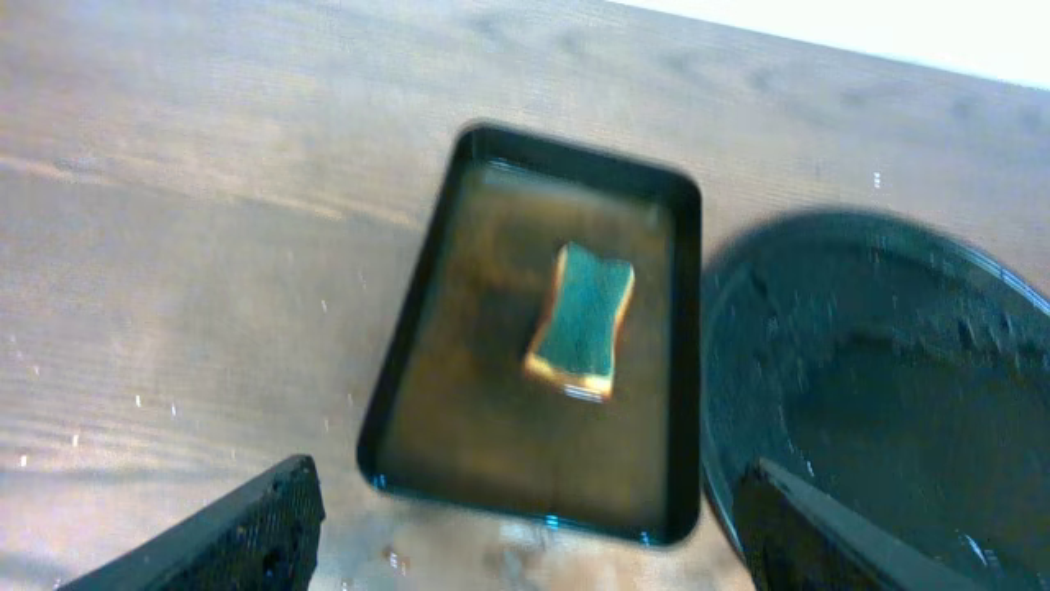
> i wonder if the sponge at <570, 358> is wider than 0.09 m
Yes or no?
no
> how big is the sponge at <570, 358> lengthwise
In metres, please. Digits only.
0.092
